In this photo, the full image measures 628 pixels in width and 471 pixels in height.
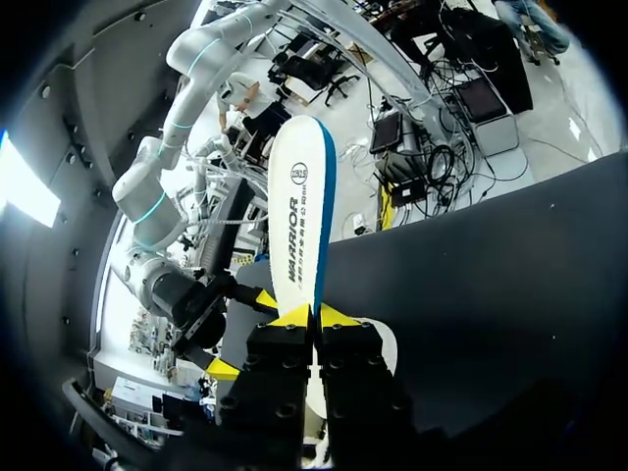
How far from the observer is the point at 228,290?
0.811ft

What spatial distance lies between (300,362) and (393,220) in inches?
43.91

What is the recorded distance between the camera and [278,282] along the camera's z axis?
13.5 cm

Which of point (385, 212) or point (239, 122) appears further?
point (239, 122)

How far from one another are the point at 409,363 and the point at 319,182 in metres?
0.203

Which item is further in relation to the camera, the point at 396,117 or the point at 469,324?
the point at 396,117

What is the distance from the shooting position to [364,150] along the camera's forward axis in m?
1.695

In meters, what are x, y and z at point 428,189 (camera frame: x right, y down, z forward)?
(0.578, -0.214, 0.945)

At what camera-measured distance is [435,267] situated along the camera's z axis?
0.194 m

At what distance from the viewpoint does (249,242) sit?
7.587 feet

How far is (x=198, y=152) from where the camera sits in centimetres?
126.6

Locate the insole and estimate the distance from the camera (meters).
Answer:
[299,215], 0.106 meters

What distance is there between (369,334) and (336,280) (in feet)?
0.738

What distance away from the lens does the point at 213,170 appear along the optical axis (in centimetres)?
188.2

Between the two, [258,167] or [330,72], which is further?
[330,72]

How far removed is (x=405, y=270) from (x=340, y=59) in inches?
172.20

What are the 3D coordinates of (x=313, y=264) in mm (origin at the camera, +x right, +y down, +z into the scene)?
(-1, 17, 105)

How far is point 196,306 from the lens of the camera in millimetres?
214
